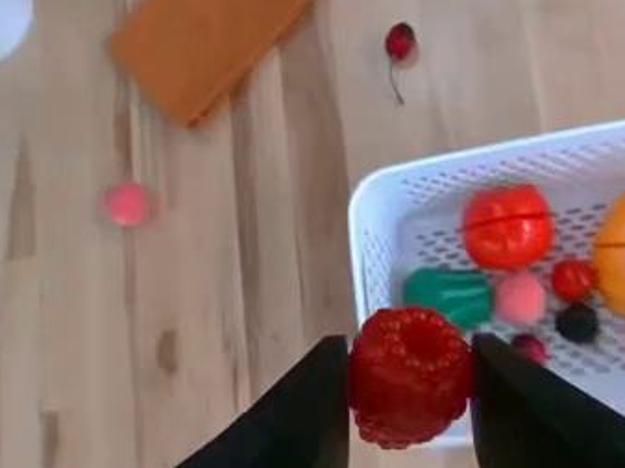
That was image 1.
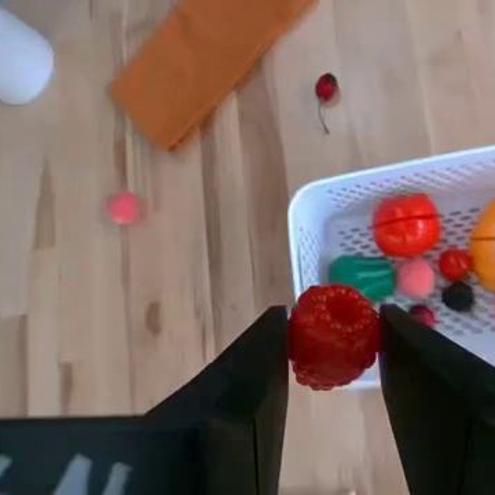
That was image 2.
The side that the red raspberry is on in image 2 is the right.
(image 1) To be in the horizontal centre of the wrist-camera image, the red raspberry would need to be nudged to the left.
